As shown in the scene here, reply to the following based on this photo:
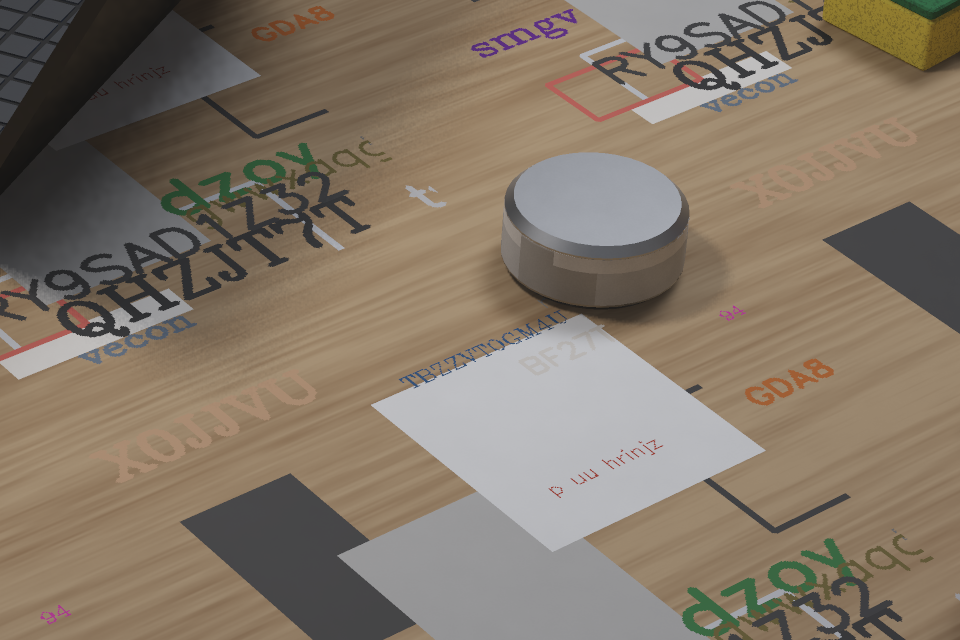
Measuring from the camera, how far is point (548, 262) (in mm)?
1695

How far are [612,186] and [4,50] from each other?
1.049ft

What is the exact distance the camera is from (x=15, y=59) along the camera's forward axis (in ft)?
5.998

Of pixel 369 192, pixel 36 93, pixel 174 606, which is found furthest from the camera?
pixel 369 192

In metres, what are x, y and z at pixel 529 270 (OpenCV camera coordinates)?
(0.022, -0.022, 1.705)

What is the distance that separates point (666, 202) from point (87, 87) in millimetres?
288

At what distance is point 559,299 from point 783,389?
11.3 cm

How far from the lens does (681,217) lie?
1711 millimetres

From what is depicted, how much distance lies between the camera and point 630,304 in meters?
1.705

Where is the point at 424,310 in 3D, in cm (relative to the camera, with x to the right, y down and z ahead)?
(-2.5, -0.4, 169.9)

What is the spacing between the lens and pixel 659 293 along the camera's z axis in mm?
1712

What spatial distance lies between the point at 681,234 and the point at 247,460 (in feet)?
0.784

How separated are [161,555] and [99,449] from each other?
7.6 cm

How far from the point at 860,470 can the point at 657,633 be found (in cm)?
14.7

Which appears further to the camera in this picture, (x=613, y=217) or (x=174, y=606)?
(x=613, y=217)

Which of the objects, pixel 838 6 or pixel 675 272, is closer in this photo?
pixel 675 272

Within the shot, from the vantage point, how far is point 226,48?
187.2cm

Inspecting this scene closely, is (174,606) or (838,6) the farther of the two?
(838,6)

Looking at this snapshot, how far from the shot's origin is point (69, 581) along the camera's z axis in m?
1.530

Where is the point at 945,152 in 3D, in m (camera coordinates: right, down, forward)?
(0.227, -0.082, 1.832)

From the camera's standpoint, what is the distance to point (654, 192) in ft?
5.658

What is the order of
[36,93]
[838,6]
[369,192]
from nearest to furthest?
1. [36,93]
2. [369,192]
3. [838,6]

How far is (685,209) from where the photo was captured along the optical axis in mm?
1718
